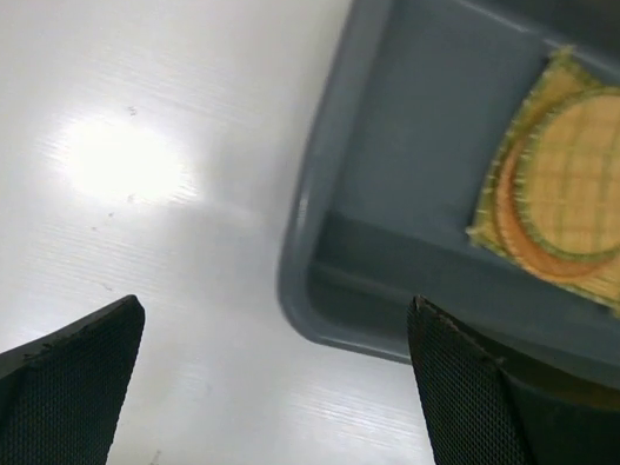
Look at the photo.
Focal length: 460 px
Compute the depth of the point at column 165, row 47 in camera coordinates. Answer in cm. ~43 centimetres
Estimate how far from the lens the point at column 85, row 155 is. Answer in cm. ~42 centimetres
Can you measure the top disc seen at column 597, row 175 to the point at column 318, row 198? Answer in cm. ~34 centimetres
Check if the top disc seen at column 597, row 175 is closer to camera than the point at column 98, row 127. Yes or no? no
